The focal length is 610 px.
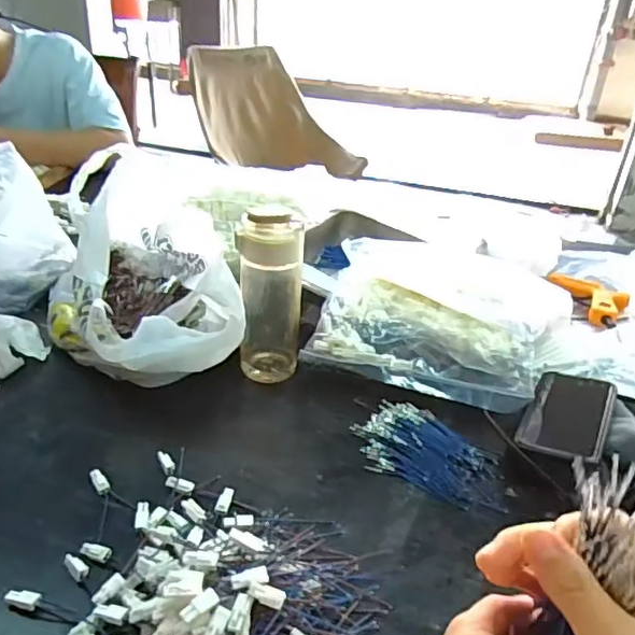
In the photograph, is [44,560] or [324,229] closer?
[44,560]

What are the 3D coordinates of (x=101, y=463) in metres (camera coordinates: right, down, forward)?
(-0.205, 0.138, 0.568)

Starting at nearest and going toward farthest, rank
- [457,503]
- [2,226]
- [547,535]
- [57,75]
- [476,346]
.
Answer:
1. [547,535]
2. [457,503]
3. [476,346]
4. [2,226]
5. [57,75]

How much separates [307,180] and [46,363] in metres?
0.51

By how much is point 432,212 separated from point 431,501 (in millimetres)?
611

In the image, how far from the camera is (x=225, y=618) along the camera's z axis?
385 millimetres

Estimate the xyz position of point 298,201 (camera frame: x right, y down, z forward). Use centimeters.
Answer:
(-3.0, -18.2, 96.3)

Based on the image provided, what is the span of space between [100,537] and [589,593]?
0.39 m

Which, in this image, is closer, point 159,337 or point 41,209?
point 159,337

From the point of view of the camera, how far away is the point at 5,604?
44.1 centimetres

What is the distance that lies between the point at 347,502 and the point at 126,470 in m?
0.21

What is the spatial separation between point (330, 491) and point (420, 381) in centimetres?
16.4

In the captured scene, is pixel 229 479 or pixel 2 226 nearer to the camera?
pixel 229 479

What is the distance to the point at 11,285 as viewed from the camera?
815mm

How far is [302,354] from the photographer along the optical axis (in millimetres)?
700

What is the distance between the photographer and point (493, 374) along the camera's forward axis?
2.171ft

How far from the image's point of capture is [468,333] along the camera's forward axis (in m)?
0.69

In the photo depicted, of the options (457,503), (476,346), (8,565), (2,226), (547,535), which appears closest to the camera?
(547,535)

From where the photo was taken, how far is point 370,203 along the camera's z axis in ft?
3.33

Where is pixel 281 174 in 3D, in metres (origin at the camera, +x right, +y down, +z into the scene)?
(-0.059, -0.234, 1.006)

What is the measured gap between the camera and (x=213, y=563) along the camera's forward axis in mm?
427

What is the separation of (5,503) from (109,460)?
9.5 cm

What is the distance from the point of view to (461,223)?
1019 mm
